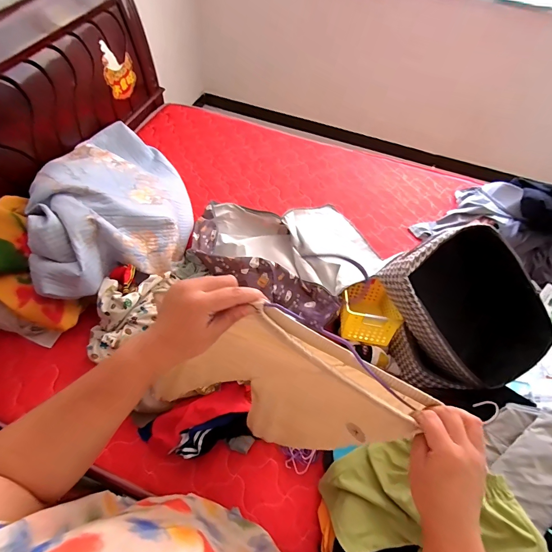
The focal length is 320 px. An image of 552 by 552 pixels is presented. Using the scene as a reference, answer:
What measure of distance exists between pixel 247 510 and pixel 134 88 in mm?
1810

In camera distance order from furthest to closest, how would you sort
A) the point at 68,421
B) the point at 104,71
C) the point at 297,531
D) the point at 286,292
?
the point at 104,71
the point at 286,292
the point at 297,531
the point at 68,421

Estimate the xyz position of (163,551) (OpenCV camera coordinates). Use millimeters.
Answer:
(-94, 230, 240)

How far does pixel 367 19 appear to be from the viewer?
2205mm

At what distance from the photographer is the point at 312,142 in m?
1.712

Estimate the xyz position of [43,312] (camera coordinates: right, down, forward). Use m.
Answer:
(-0.748, 0.117, 0.963)

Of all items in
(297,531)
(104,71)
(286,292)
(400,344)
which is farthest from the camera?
(104,71)

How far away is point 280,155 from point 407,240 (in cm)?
75.4

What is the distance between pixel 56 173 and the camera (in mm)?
1034

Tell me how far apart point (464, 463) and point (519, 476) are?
498 millimetres

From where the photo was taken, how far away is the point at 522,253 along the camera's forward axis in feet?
4.455

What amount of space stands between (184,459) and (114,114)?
4.864ft

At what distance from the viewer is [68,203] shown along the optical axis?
95.6 cm

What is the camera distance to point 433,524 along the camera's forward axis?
12.17 inches

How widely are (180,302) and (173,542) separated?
0.218 metres

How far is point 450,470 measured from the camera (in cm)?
31.0

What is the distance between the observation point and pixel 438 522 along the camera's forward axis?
1.007ft

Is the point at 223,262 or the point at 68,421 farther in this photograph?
the point at 223,262

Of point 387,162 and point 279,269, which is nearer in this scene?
point 279,269

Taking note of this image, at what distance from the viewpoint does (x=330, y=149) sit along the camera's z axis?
1697 millimetres

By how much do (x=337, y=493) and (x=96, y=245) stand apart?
1.023 m

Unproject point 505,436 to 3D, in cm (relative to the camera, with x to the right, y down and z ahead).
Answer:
(49.7, 35.4, 70.1)
